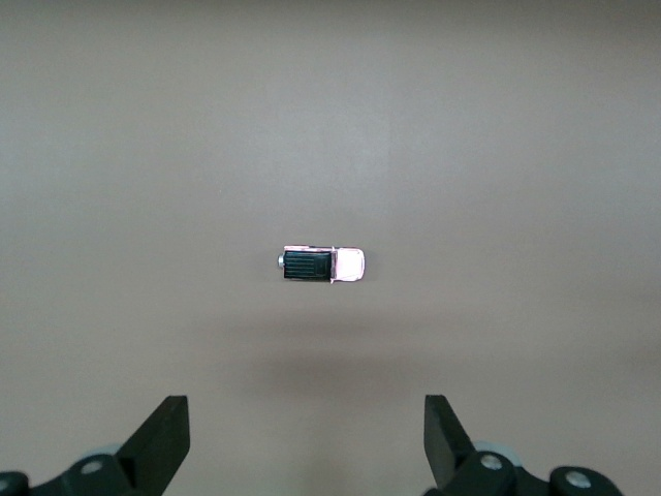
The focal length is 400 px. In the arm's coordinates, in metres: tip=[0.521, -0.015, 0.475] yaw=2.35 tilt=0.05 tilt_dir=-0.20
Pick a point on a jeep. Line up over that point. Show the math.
Jeep: pixel (322, 265)
Where the gripper would land: (338, 259)
Offset right in the picture: about -0.024 m
Offset up in the picture: about -0.007 m
Picture right, in the arm's axes = (cos(yaw), sin(yaw)) = (cos(2.35), sin(2.35)) = (-0.703, 0.711)
Picture up, in the arm's axes = (-sin(yaw), cos(yaw)) = (-0.711, -0.703)
Move = offset right * picture right + offset up * picture up = -0.024 * (-0.703, 0.711) + (-0.007) * (-0.711, -0.703) = (0.022, -0.012) m
Target = tip + move = (0.521, -0.015) + (0.022, -0.012) = (0.543, -0.027) m
Distance to move = sqrt(0.022^2 + (-0.012)^2) = 0.025 m
Lined up already (within 0.02 m)? 0.025 >= 0.02, so no
